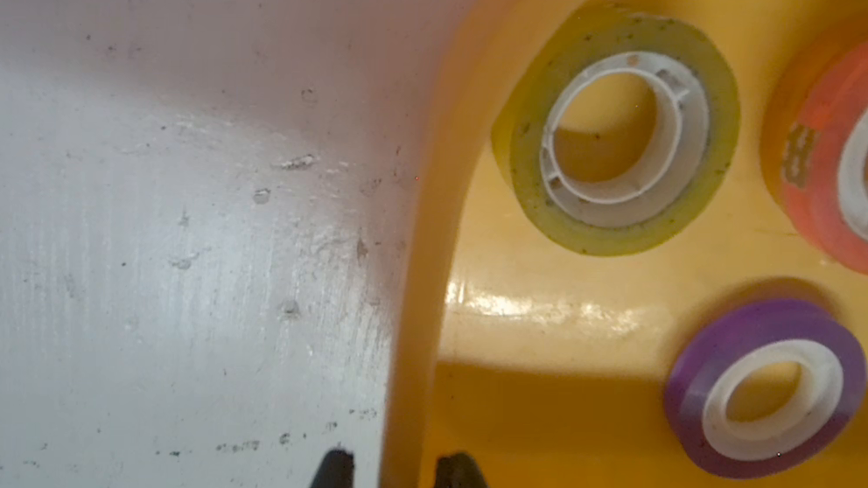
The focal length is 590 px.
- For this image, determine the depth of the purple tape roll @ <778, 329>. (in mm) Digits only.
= 157
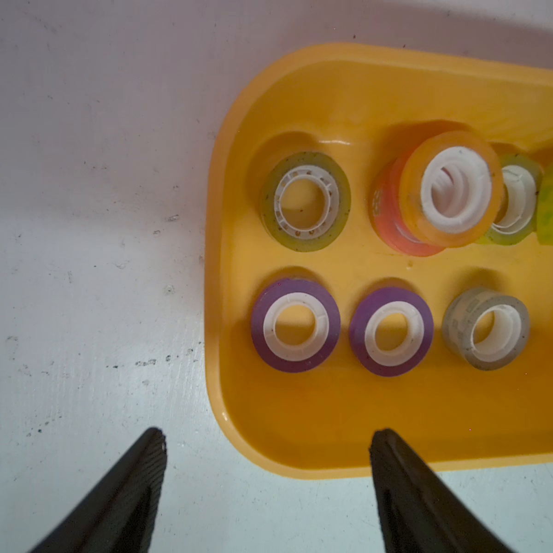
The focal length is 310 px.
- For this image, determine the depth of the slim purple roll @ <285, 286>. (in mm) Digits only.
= 180
